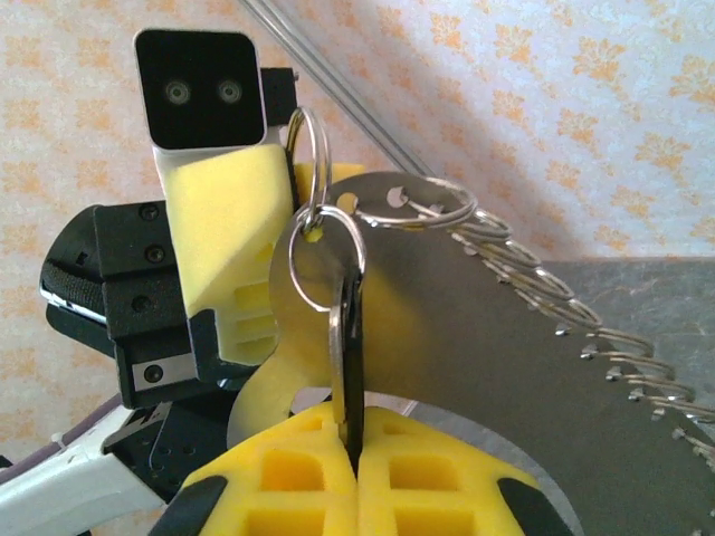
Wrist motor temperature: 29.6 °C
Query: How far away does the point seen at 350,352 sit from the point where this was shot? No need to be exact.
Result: 8 centimeters.
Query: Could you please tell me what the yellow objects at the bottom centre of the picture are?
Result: They are the yellow fingers of a gripper.
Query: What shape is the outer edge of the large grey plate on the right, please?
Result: Its outer edge is curved, like an arc.
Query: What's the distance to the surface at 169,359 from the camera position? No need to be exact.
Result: 15 centimeters.
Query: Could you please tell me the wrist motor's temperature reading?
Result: 29.6 °C
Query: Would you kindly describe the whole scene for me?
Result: Two yellow-fingered grippers are visible, one at the bottom and one on a black and white robot arm at the left. Near the middle are linked metal rings and a large grey plate with a row of metal loops along its edge. The background has a pale surface with an orange floral pattern and a grey area at the right.
